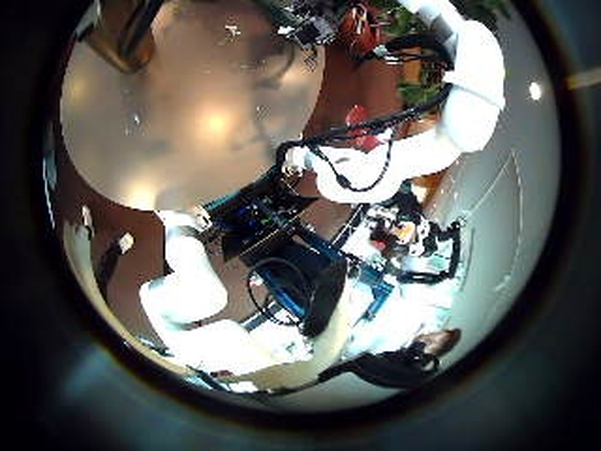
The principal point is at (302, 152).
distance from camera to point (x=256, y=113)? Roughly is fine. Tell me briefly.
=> About 37 centimetres.
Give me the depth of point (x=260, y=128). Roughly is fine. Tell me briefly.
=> Around 39 centimetres.
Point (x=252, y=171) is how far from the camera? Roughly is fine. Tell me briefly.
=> Close to 40 centimetres.
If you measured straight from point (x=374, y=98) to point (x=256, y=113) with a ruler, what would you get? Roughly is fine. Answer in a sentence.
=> That's roughly 313 centimetres.
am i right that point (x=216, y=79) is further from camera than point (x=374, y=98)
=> no
